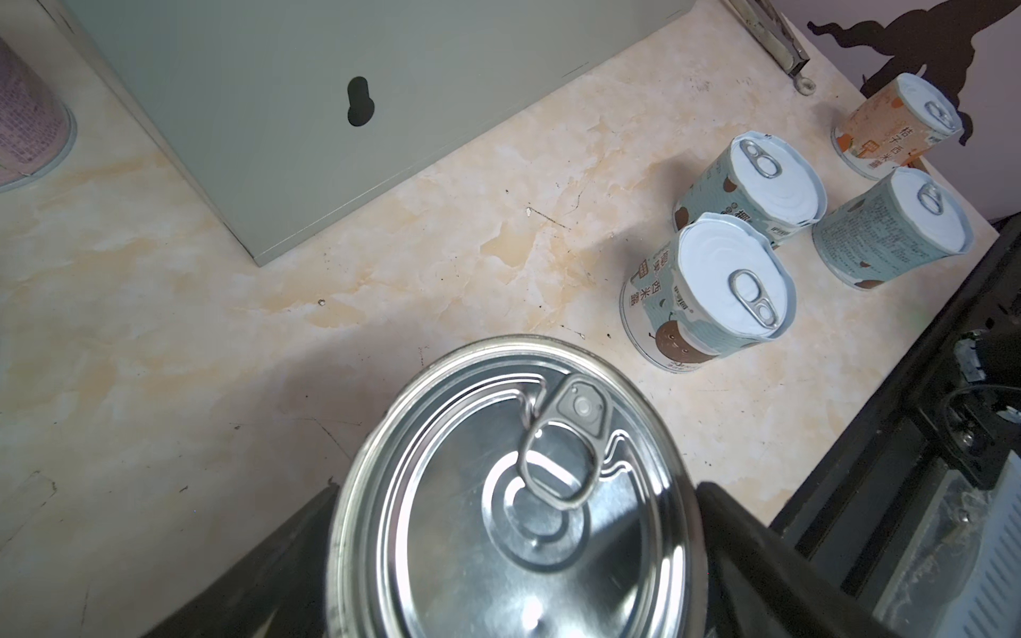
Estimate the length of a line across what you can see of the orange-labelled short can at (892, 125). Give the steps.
True span ≈ 7.5 cm
Opposite edges: (870, 96), (917, 158)
Span in pixels = sqrt((917 - 870)^2 + (158 - 96)^2) = 78 px
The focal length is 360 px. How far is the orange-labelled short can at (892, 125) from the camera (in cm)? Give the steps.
Depth = focal length * true span / span in pixels = 360 * 7.5 / 78 = 34.6 cm
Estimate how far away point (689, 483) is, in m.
0.084
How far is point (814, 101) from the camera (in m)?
0.428
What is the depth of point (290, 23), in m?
0.125
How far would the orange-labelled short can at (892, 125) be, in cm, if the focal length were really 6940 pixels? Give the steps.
Depth = focal length * true span / span in pixels = 6940 * 7.5 / 78 = 667.3 cm
